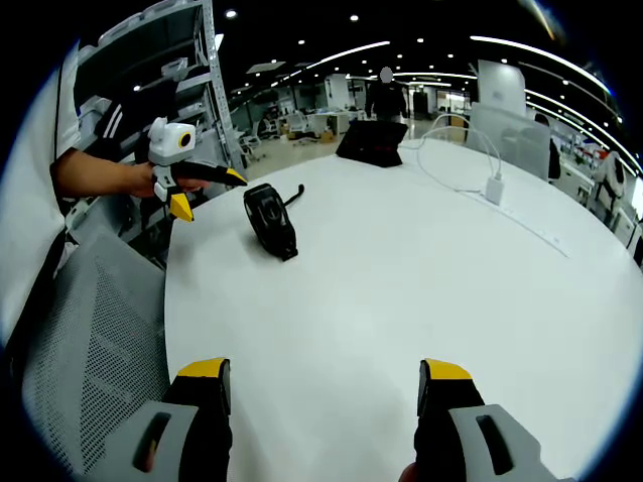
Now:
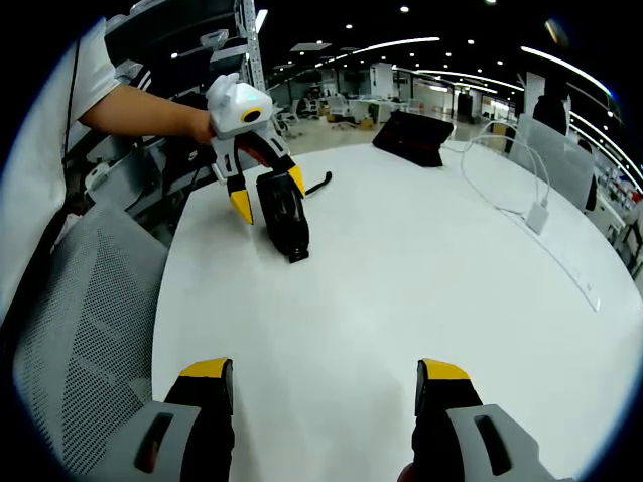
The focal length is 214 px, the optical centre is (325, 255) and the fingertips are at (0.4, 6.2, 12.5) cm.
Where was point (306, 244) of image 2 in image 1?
[294, 243]
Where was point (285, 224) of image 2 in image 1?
[273, 229]
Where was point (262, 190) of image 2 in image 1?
[251, 202]
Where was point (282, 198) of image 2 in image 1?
[270, 205]
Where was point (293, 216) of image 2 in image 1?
[280, 221]
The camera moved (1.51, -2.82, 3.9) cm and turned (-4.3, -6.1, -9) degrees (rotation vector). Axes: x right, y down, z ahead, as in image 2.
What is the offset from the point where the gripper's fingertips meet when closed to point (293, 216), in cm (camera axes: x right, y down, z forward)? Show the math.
In image 1: (280, 221)
Lens distortion: small
Without the rotation = (280, 221) rotated by (4.3, 6.1, 9) degrees = (310, 200)
Parallax in x = 310 − 293 = 17 px
Pixels from centre = 310 − 325 = -15 px
Depth = (focal length × move right − pixels from centre × move ahead) / parallax = (214 × 1.51 − (-15) × 3.9) / 17 = (323.14 − (-58.5)) / 17 = 381.64 / 17 = 22.4 cm
Right of the camera = (x − centre x) × depth / focal length = (293 − 325) × 22.4 / 214 = -3.3 cm
Down from the camera = (y − centre y) × depth / focal length = (216 − 255) × 22.4 / 214 = -4.1 cm
Offset = (right, down, depth) − fingertips = (-3.3, -4.1, 22.4) − (0.4, 6.2, 12.5) = (-3.7, -10.3, 9.9) cm
Between the fingers? no
